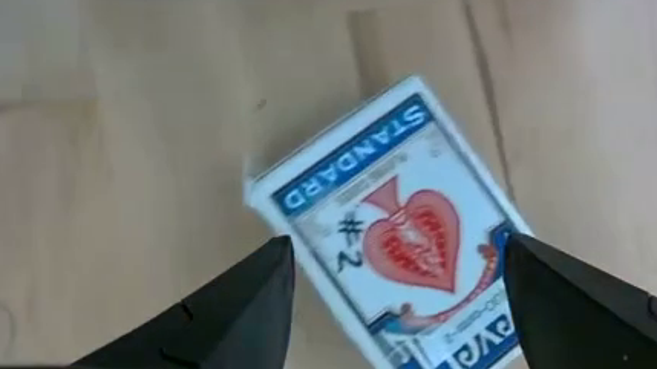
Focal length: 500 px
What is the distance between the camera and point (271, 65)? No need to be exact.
0.18 m

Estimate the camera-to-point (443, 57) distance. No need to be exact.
0.18 m

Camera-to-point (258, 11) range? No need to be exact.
0.18 m

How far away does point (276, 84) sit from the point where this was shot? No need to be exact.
0.18 m

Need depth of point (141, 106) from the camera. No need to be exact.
0.18 m

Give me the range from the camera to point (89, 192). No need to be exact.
0.18 m

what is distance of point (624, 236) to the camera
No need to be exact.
0.18 m

